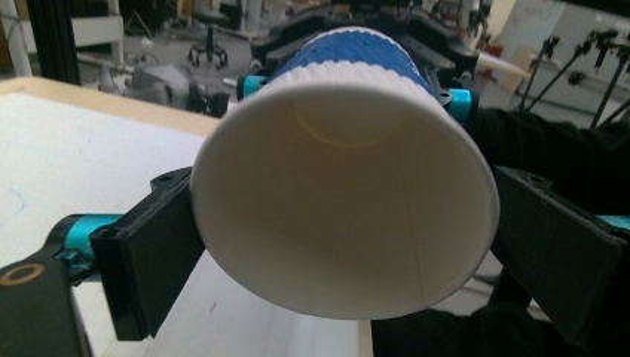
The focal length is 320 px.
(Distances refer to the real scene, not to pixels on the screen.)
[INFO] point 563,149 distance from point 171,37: 3876 mm
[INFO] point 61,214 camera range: 286 mm
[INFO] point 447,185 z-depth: 84 mm
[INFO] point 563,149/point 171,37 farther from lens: point 171,37
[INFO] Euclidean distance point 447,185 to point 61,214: 332 mm
